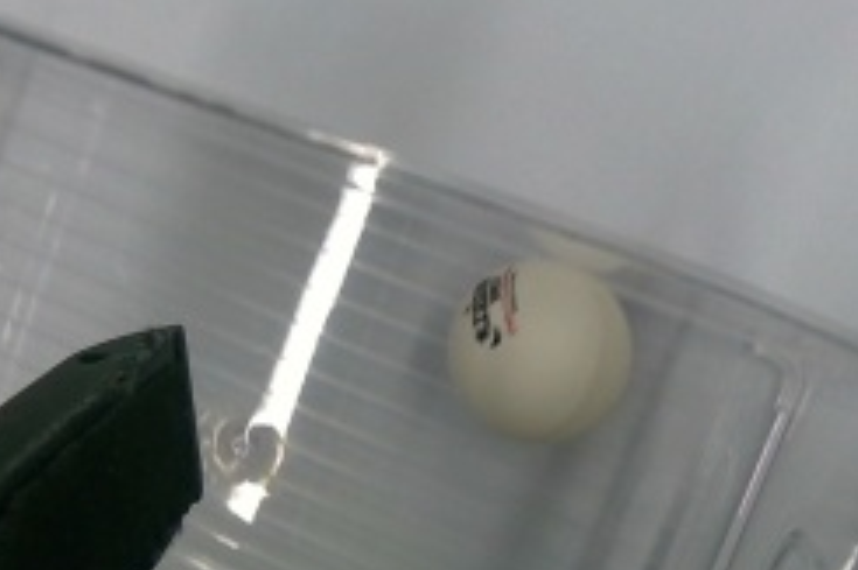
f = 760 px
[request] What's the grasp width for the white ball? (in centimetres) No need to be exact.
[reply] 4
[request] Need depth of the white ball from the camera. (in centimetres) No need to be exact.
[reply] 15
